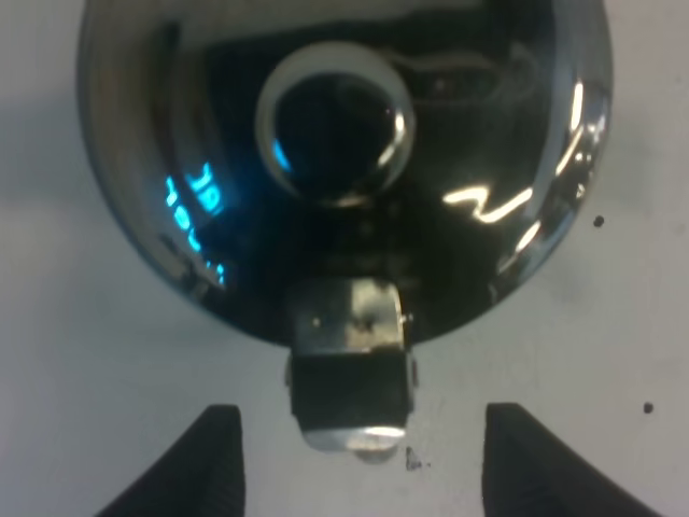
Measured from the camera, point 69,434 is 204 millimetres away.
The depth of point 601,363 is 199 millimetres.
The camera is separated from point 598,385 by 199 millimetres.
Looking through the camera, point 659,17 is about 196 millimetres away.
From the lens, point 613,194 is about 197 millimetres away.
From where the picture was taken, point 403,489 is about 200 millimetres away.
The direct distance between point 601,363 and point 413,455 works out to 63 millimetres.
